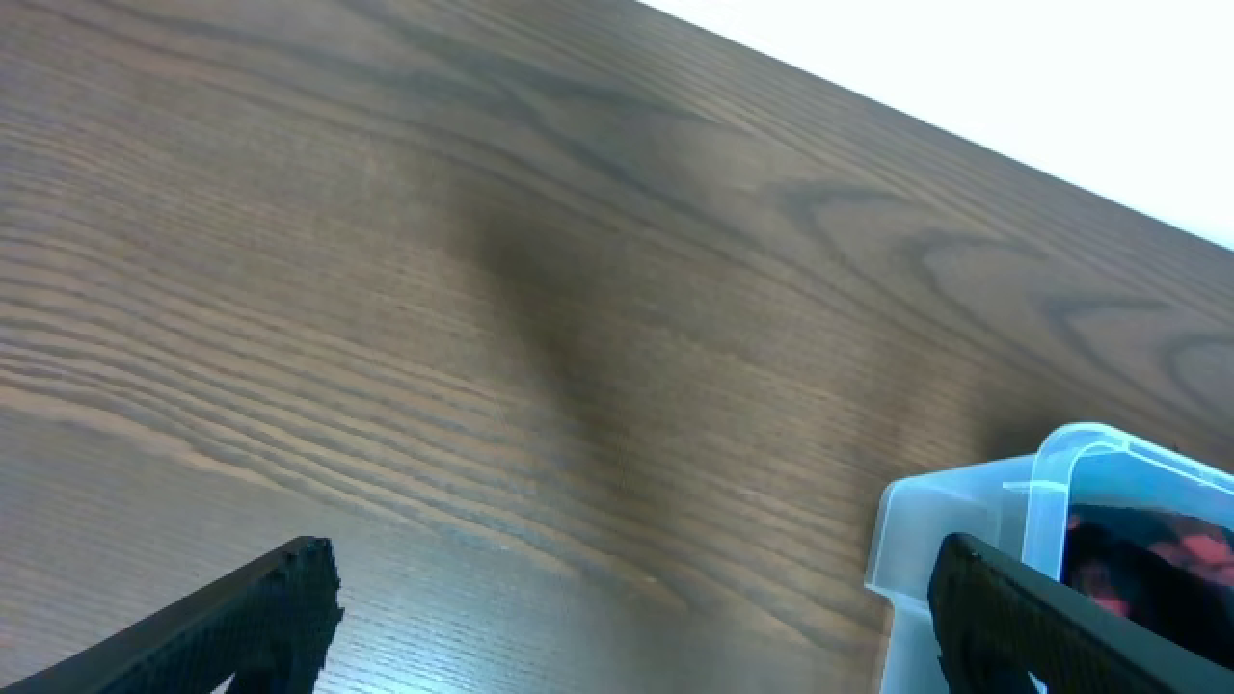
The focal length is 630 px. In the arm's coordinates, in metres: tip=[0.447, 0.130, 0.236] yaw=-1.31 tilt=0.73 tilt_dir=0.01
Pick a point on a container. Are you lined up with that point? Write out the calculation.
Container: at (1184, 484)
Spot straight below the gripper: (519, 523)
Error right in the picture ~ 0.263 m
Error up in the picture ~ 0.019 m
Picture right, in the arm's axes = (cos(yaw), sin(yaw)) = (cos(-1.31), sin(-1.31)) = (0.258, -0.966)
Picture up, in the arm's axes = (-sin(yaw), cos(yaw)) = (0.966, 0.258)
Move = error right * picture right + error up * picture up = 0.263 * (0.258, -0.966) + 0.019 * (0.966, 0.258) = (0.086, -0.249) m
Target = tip + move = (0.447, 0.130) + (0.086, -0.249) = (0.533, -0.119) m
Distance to move = sqrt(0.086**2 + (-0.249)**2) = 0.263 m
Lined up (within 0.02 m)? 0.263 >= 0.02, so no
